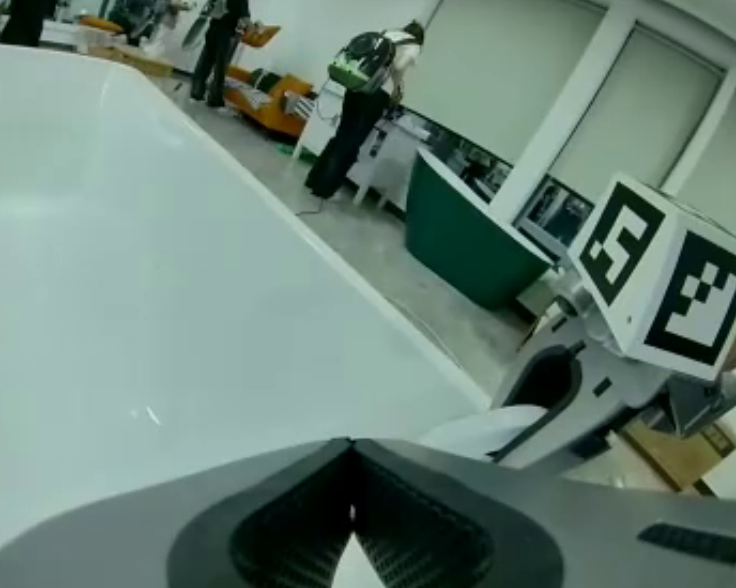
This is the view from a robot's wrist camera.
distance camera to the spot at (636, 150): 6.5 feet.
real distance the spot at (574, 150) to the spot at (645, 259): 9.4 feet.
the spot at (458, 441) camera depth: 0.7 feet.
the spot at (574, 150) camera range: 7.3 feet.
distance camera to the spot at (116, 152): 2.3 feet.
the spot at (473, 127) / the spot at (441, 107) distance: 1.2 feet.
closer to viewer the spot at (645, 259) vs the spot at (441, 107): The spot at (645, 259).
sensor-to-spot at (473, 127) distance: 8.7 feet.
